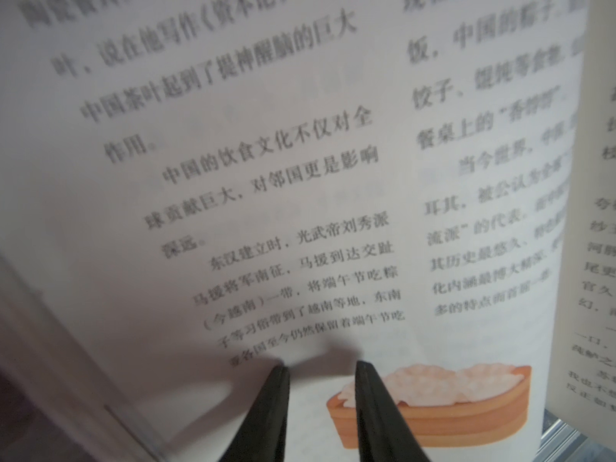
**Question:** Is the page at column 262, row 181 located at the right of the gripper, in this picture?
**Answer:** nope

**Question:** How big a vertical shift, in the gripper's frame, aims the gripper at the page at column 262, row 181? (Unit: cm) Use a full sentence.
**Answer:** Looking through the wrist camera, the vertical separation between the gripper's forward line and the page at column 262, row 181 is 6.9 centimeters up.

